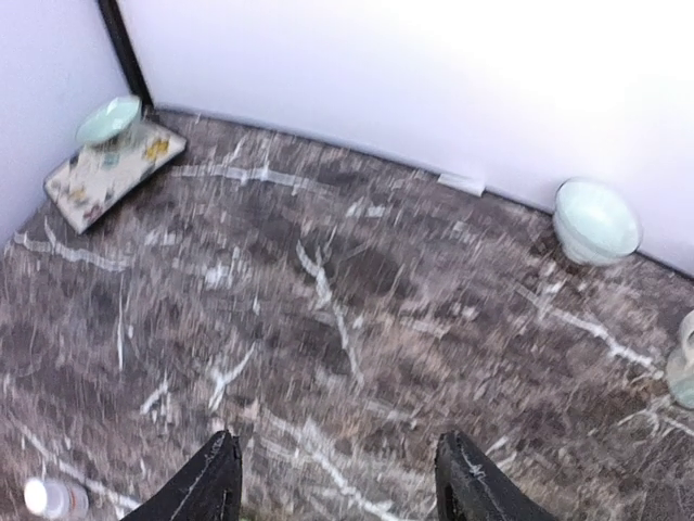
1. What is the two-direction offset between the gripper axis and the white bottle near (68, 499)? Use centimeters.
Shift 23 centimeters left and 19 centimeters down.
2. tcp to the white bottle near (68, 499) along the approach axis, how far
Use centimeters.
Approximately 4 centimeters.
